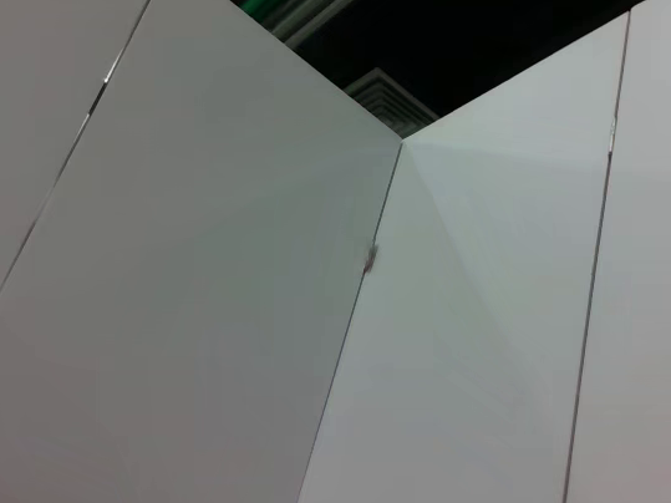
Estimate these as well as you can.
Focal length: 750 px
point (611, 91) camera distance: 77.5 centimeters
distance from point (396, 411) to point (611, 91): 41.2 centimeters
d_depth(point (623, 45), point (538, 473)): 15.9 centimeters
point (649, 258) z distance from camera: 63.1 centimeters
